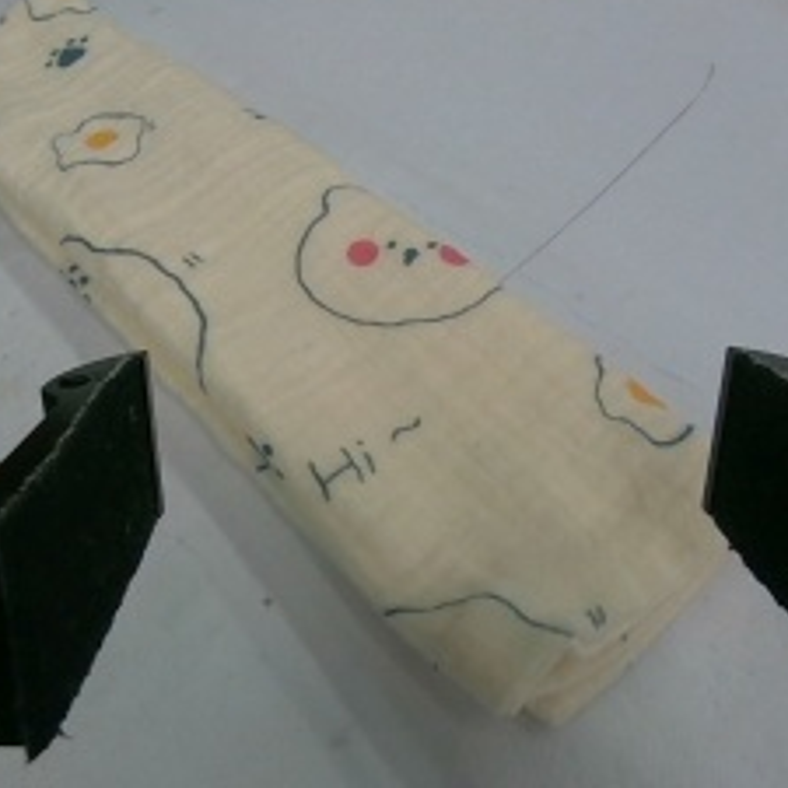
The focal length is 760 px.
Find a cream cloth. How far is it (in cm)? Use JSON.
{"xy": [481, 464], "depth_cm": 15.3}
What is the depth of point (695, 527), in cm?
13.9
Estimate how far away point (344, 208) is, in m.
0.193
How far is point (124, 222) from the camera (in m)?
0.200
